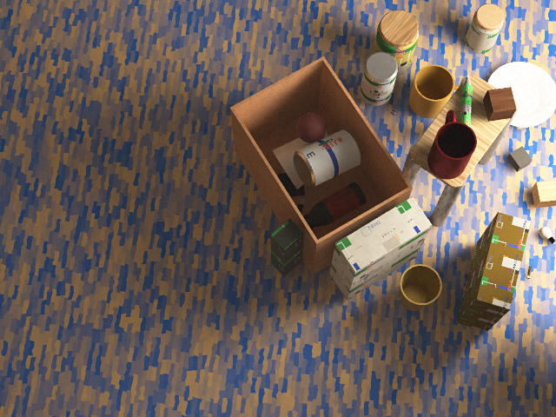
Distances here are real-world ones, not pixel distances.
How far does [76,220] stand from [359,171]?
0.572m

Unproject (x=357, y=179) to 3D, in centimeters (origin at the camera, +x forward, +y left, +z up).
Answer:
(200.9, -15.9, 5.8)

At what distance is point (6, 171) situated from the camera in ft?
6.620

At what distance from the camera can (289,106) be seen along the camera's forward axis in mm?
1964

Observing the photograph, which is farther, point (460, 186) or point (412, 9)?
point (412, 9)

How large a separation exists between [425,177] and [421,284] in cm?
22.6

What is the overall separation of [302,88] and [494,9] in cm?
42.8

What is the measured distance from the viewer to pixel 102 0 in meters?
2.136

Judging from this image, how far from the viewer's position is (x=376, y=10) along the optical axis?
6.980 ft

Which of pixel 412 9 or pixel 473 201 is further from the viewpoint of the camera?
pixel 412 9

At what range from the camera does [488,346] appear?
1909 mm

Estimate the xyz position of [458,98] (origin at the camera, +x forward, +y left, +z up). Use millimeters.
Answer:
(1795, -323, 197)

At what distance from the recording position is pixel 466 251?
1966 mm

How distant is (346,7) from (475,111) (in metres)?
0.474

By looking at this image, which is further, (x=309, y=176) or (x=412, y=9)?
(x=412, y=9)

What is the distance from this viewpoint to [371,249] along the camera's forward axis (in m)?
1.738

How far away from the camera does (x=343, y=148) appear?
73.01 inches
